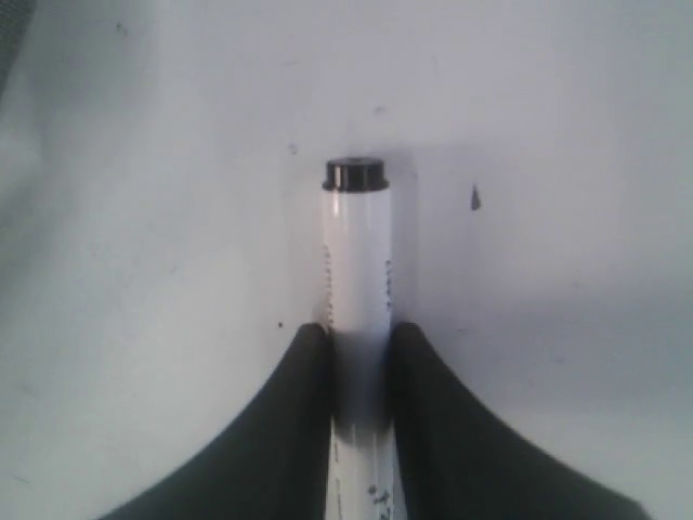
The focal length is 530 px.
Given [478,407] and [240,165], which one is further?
[240,165]

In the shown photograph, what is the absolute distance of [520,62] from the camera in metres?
0.111

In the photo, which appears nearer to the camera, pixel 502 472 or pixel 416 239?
pixel 502 472

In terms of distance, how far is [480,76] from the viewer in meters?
0.113

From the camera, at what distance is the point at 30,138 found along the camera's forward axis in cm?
12.0

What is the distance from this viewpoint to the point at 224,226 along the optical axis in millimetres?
123

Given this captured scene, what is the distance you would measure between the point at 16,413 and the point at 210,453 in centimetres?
9.4

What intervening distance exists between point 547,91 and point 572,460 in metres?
0.086

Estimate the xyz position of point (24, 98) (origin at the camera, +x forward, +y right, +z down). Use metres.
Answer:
(0.118, -0.070, -0.030)

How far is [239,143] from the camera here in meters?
0.119

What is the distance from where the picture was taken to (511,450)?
0.230 feet

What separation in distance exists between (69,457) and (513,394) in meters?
0.114

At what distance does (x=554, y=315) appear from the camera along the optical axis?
0.121 metres

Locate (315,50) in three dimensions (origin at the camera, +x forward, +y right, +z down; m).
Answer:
(0.112, -0.006, -0.039)

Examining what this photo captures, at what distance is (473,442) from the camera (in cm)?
7.2

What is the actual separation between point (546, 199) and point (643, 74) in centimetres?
3.1

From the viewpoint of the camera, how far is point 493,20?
0.361 ft

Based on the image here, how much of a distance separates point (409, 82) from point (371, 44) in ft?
0.037

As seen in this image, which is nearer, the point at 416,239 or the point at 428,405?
the point at 428,405

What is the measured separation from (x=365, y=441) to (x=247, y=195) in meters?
0.059

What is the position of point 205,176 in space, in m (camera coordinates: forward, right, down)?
(0.121, -0.032, -0.014)
